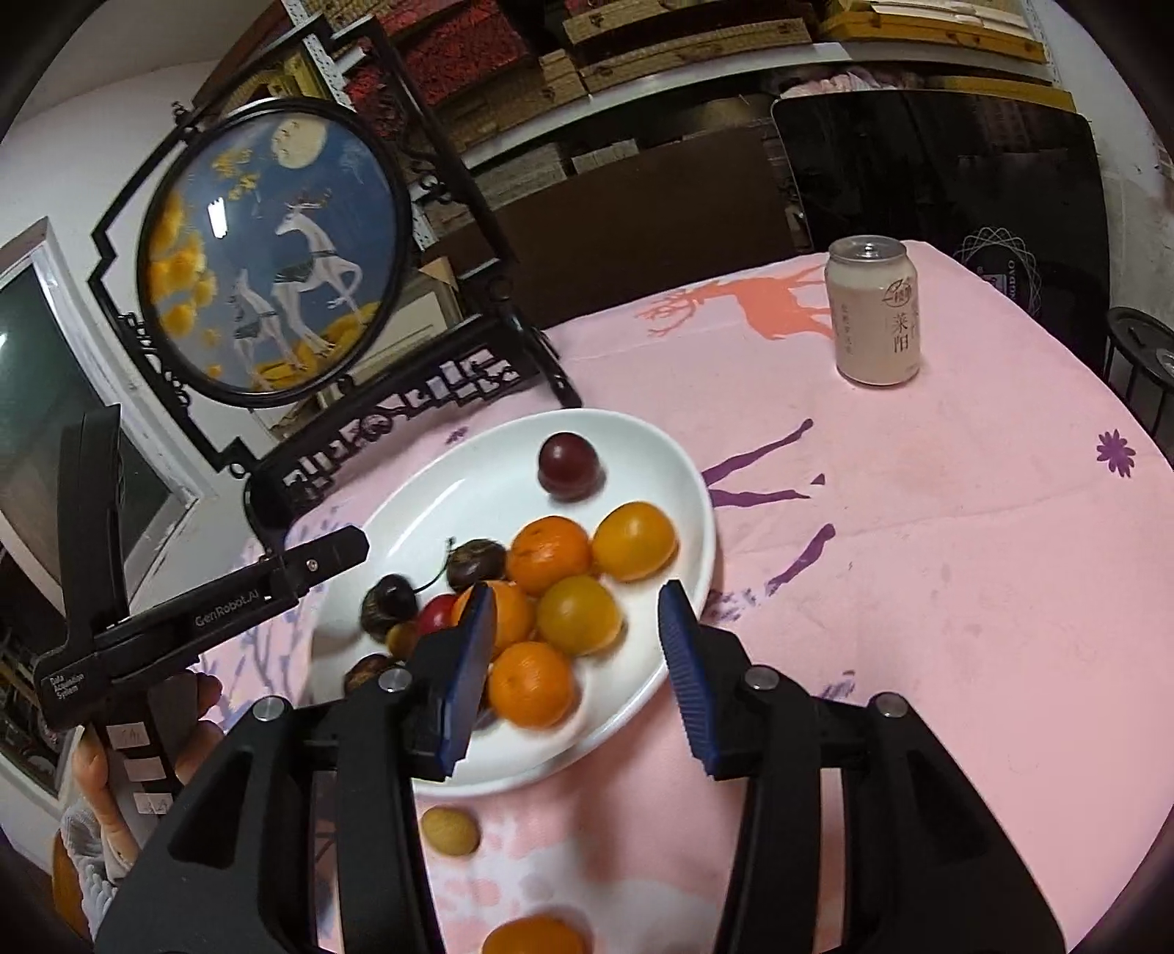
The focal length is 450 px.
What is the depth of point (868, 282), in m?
0.208
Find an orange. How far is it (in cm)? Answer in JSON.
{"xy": [552, 548], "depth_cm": 21.6}
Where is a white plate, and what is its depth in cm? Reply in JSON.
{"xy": [483, 488], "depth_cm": 32.9}
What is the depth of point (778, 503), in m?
0.224
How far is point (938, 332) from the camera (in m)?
0.256
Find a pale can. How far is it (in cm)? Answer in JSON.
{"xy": [870, 273], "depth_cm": 20.6}
